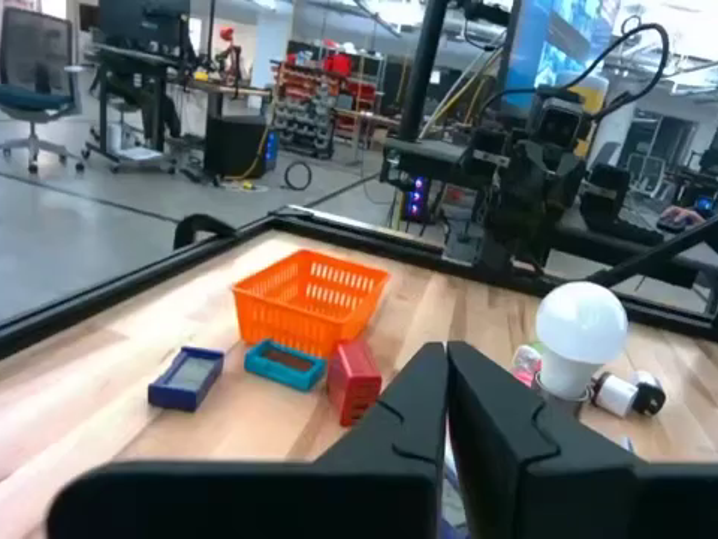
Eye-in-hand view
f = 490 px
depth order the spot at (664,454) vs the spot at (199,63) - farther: spot at (199,63)
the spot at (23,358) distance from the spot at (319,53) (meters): 4.29
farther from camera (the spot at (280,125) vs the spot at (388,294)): spot at (280,125)
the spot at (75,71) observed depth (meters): 4.07
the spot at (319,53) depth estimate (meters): 4.23
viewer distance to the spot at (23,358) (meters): 0.39
